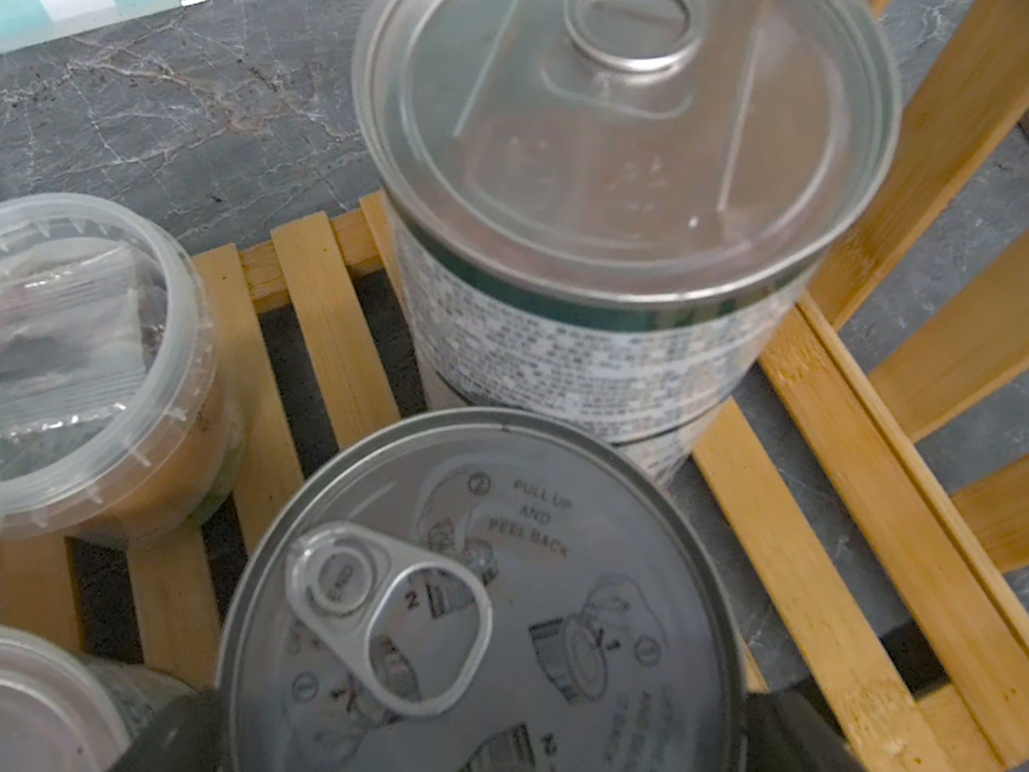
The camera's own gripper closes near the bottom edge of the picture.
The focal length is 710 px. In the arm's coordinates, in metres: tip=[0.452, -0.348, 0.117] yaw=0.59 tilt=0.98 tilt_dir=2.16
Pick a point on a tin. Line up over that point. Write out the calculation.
Tin: at (481, 681)
Spot straight below the gripper: (475, 742)
Gap right in the picture: about 0.001 m
Gap up in the picture: about 0.007 m
Picture right, in the arm's axes = (cos(yaw), sin(yaw)) = (cos(0.59), sin(0.59)) = (0.831, 0.556)
Picture up, in the arm's axes = (-sin(yaw), cos(yaw)) = (-0.556, 0.831)
Move = gap right * picture right + gap up * picture up = 0.001 * (0.831, 0.556) + 0.007 * (-0.556, 0.831) = (-0.003, 0.006) m
New position = tip + move = (0.452, -0.348) + (-0.003, 0.006) = (0.449, -0.342) m
Distance to move = sqrt((-0.003)^2 + 0.006^2) = 0.007 m
Lined up before the move (within 0.02 m)? 0.007 < 0.02, so yes
